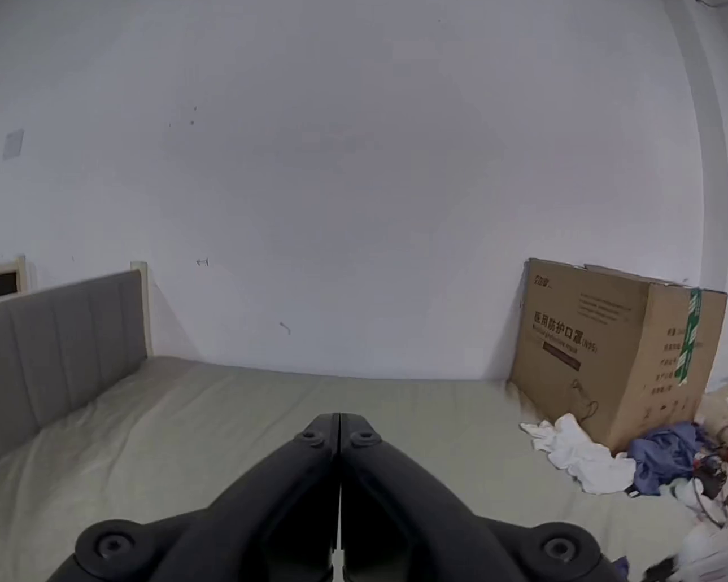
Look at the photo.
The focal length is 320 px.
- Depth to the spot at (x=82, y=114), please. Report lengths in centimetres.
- 93.5 centimetres
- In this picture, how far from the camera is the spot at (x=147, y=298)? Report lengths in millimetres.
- 1102 millimetres
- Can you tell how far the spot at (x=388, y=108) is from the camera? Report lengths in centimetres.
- 104.3 centimetres
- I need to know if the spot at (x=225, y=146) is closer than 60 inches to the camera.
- Yes
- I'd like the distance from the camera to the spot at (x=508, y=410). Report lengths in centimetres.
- 97.0 centimetres
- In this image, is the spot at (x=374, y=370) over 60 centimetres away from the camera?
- Yes
